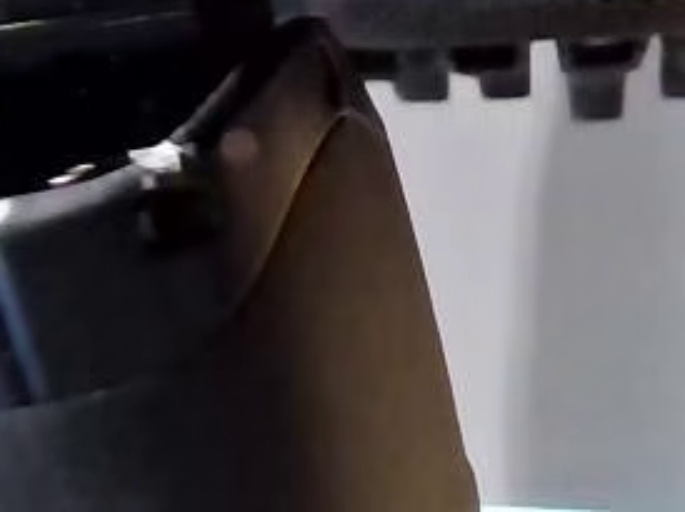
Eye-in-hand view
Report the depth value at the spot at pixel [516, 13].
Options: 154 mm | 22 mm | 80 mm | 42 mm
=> 80 mm
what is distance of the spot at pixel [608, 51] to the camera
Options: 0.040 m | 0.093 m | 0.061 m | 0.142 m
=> 0.093 m
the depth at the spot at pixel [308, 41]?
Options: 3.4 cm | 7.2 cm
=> 7.2 cm
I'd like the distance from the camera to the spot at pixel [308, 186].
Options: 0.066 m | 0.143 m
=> 0.066 m
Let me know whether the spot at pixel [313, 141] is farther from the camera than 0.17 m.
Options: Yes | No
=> No
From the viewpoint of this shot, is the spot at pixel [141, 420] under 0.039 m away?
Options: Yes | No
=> No
